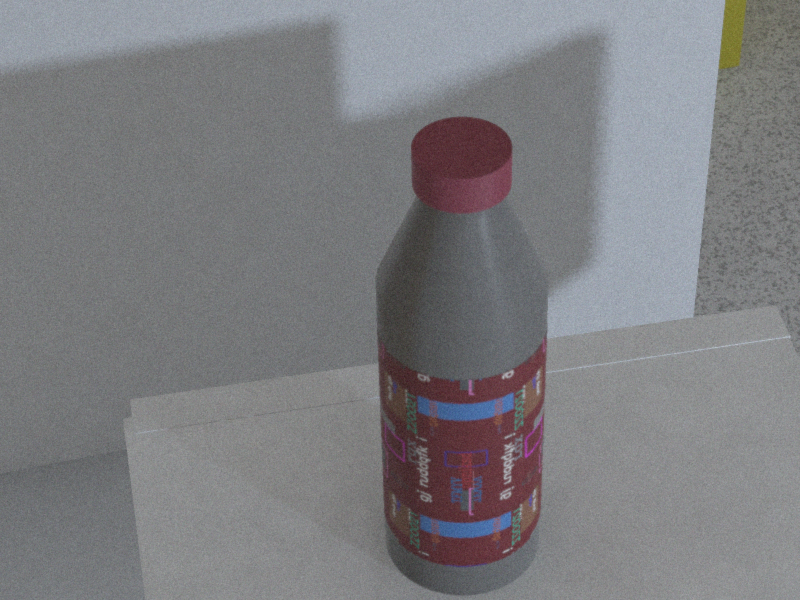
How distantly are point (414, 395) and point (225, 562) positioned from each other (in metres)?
0.114

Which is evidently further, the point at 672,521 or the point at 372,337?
the point at 372,337

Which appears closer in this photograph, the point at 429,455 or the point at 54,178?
the point at 429,455

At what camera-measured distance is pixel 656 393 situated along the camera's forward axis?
2.547 ft

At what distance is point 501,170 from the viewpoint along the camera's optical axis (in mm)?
604

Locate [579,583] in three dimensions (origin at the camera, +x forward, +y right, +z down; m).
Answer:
(0.709, 0.062, 0.097)

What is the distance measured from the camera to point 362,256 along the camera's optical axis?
1.104 m

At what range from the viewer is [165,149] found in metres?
1.025

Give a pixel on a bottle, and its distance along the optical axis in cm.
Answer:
[462, 368], 63.4 cm

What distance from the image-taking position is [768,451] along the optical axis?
753 mm

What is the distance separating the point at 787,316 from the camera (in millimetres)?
2367

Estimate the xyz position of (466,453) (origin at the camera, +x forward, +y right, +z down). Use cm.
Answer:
(65.9, 2.1, 4.9)

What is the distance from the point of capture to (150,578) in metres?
0.715

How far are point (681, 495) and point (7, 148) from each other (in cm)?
41.6

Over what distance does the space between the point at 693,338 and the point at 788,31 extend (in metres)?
2.063

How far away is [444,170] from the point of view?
60.2cm

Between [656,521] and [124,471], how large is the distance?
47.8 cm

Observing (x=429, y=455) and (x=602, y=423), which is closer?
(x=429, y=455)
